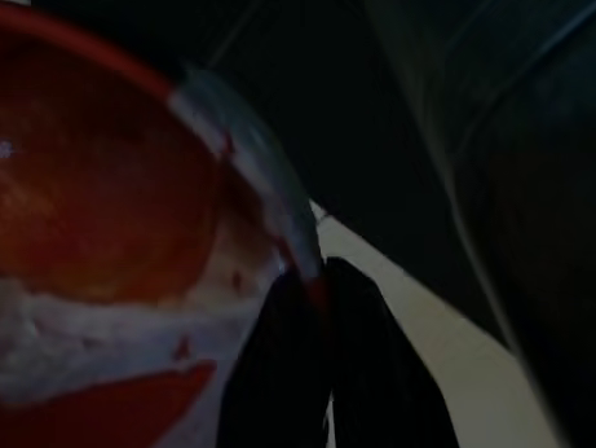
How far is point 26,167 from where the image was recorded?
154mm

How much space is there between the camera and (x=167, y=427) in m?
0.161

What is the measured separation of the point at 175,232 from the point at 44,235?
4.5 centimetres

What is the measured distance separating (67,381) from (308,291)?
0.121 metres

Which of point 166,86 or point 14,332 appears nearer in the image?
point 166,86

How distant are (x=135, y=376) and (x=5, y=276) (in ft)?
0.183

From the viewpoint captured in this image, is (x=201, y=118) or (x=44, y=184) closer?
(x=201, y=118)

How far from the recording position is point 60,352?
17.1 centimetres

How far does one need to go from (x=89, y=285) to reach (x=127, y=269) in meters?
0.015

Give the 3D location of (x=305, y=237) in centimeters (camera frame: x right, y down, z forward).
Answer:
(0.1, 0.2, 9.0)

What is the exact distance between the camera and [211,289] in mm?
161

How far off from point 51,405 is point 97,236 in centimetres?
5.8

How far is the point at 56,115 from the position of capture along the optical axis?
0.469 feet

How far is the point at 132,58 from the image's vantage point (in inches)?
3.07

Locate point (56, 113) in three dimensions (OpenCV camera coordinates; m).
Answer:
(-0.068, -0.031, 0.143)

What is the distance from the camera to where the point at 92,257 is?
0.545 feet

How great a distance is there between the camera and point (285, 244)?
0.090 metres

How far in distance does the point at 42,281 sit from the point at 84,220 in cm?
3.0

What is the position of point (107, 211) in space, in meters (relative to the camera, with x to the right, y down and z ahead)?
(-0.059, -0.004, 0.158)

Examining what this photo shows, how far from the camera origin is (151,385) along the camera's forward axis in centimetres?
16.7
